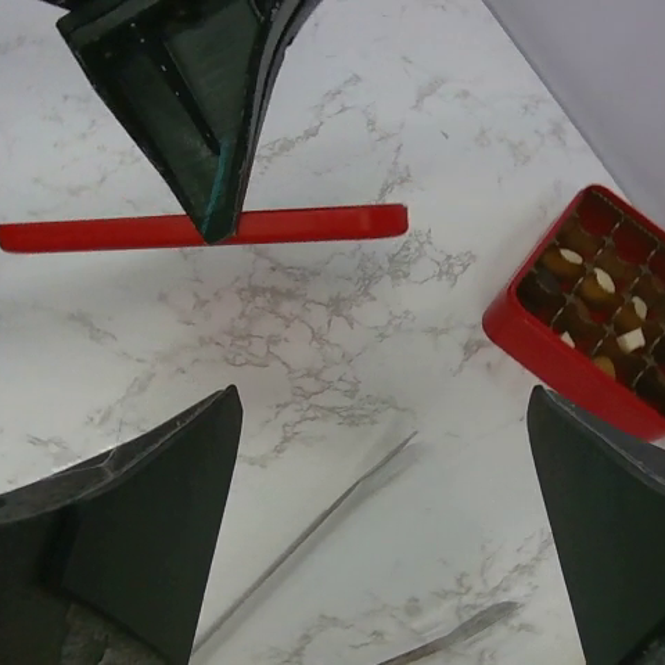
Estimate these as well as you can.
| the box at column 559, row 353 L/R of the gripper | right |
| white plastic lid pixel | not in view |
| held lid position in the image | column 115, row 234 |
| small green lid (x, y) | can't see any small green lid |
